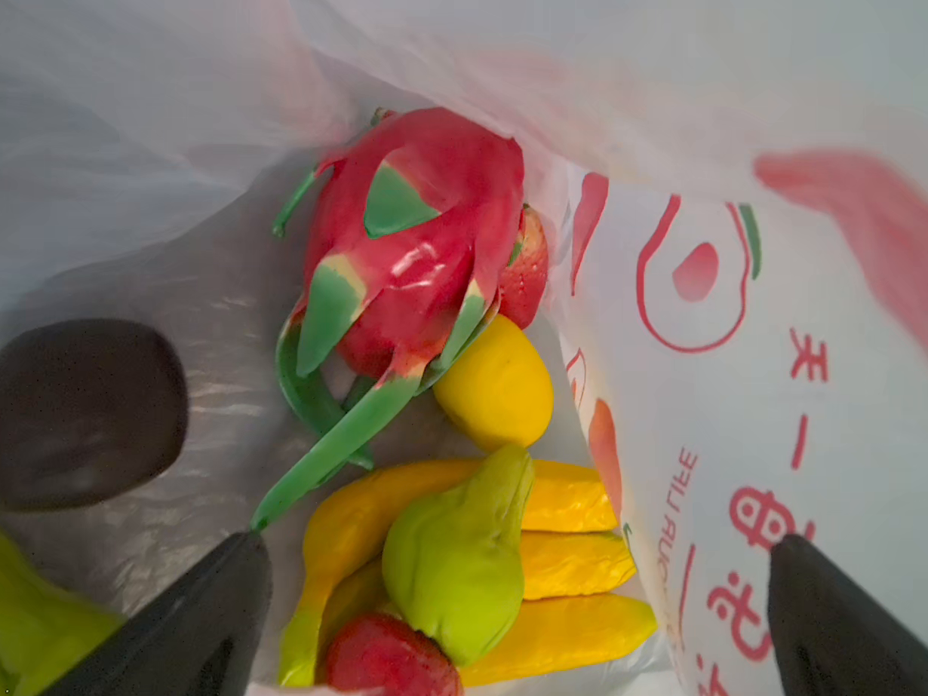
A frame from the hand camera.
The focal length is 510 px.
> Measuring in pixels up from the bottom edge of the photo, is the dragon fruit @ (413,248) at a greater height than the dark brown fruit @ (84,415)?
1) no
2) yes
2)
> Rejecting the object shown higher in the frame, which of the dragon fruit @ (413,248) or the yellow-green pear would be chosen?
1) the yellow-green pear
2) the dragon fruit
1)
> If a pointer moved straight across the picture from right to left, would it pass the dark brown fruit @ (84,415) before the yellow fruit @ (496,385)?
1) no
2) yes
1)
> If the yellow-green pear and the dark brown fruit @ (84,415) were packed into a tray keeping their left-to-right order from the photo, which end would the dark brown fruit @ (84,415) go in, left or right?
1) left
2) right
1)
